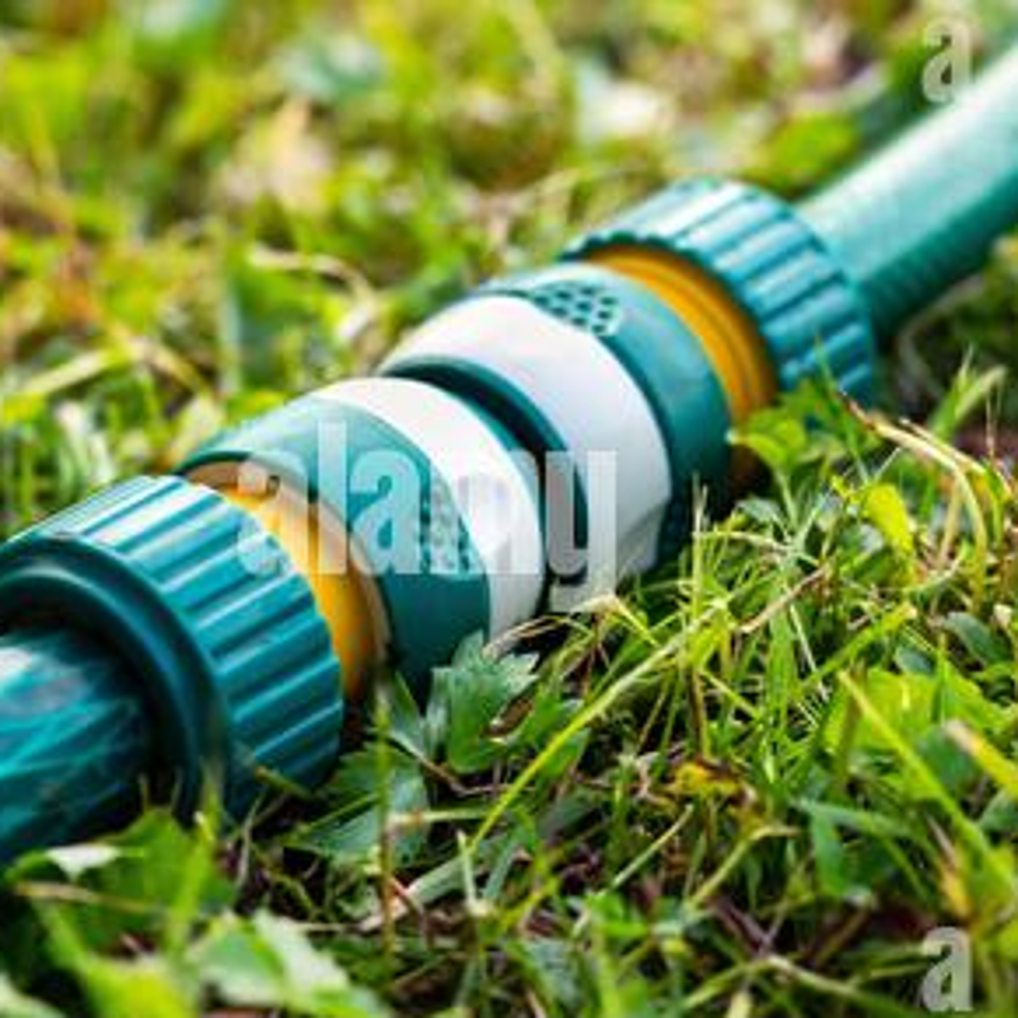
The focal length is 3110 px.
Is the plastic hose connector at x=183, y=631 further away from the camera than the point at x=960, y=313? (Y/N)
N

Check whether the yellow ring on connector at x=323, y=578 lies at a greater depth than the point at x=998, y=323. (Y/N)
N

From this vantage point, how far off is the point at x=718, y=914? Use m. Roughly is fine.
0.31 metres

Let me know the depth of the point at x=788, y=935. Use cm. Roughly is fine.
31 centimetres

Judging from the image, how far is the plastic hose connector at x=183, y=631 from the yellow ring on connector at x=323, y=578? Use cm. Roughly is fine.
2 centimetres

